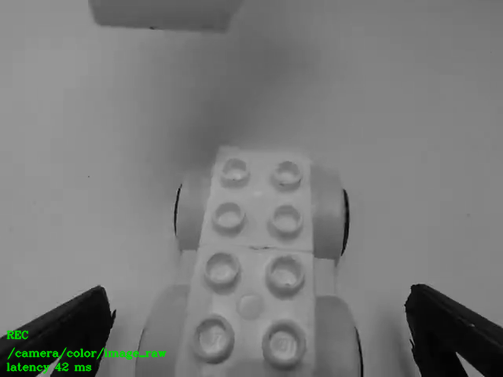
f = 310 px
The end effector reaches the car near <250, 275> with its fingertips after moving 0.003 meters left, 0.018 meters up and 0.008 meters back.
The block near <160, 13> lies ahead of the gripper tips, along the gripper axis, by 0.014 meters.
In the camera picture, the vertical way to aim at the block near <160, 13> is up.
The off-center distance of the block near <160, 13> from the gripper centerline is 0.024 meters left.
